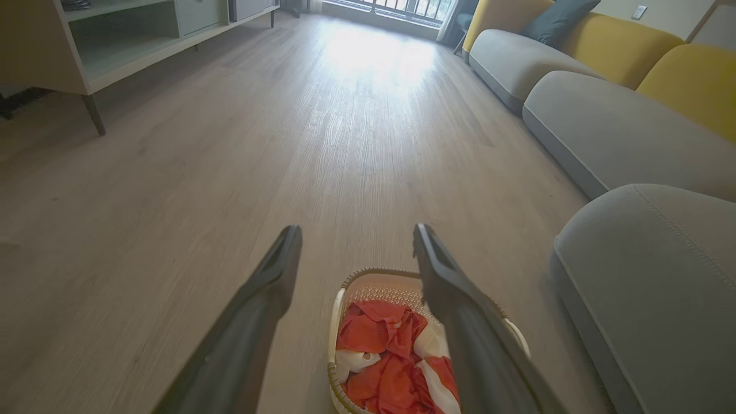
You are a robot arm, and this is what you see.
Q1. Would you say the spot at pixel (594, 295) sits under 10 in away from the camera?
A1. no

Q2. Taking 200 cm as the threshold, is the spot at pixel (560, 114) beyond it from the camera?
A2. no

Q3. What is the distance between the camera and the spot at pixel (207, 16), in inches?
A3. 51.7 in

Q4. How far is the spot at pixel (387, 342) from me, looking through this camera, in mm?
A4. 455 mm

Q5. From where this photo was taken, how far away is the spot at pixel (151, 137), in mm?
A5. 931 mm

